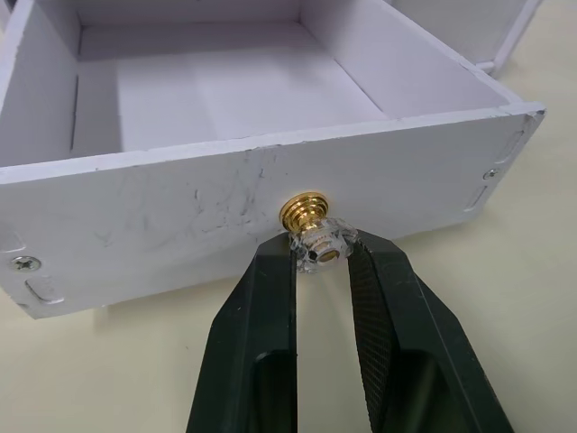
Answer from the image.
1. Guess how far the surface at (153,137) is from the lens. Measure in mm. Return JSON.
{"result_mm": 151}
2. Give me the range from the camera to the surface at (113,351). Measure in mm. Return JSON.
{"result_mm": 111}
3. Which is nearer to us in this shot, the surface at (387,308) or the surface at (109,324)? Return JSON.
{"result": "surface at (387,308)"}
